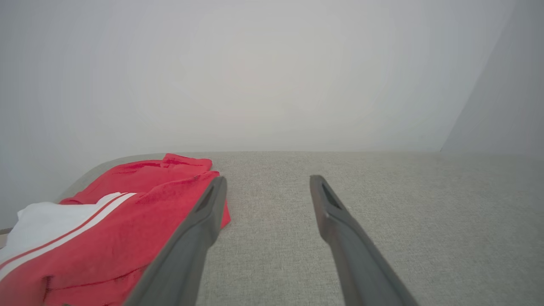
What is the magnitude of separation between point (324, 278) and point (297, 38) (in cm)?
47.5

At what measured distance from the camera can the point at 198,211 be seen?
0.268 ft

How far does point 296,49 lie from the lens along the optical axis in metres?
0.497

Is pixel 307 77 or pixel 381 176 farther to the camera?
pixel 307 77

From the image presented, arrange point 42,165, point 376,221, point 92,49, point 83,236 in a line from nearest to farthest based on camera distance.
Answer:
point 83,236
point 376,221
point 92,49
point 42,165

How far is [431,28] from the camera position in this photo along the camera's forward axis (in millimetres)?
508

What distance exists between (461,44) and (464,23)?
0.168ft

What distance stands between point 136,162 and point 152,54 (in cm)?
26.0

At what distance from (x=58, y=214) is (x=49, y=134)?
511 mm

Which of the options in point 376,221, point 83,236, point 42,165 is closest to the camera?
point 83,236

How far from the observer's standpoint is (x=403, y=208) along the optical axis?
28.5 cm

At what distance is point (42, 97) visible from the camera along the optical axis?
0.488 metres

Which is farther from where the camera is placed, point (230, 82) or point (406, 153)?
point (230, 82)

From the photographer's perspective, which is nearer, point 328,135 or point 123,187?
point 123,187

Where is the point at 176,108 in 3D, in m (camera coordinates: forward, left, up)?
(0.535, 0.242, 0.101)

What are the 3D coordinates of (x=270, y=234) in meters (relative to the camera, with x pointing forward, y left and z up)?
(0.251, 0.001, -0.105)

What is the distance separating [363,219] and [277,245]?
118 mm

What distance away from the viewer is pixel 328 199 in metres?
0.086

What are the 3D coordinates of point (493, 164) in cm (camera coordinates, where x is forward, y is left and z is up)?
(39.6, -44.5, -3.4)

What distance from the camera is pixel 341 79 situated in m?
0.544

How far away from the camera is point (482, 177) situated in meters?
0.350

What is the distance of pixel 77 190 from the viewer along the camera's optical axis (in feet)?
1.110

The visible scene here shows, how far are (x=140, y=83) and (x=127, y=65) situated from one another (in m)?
0.046
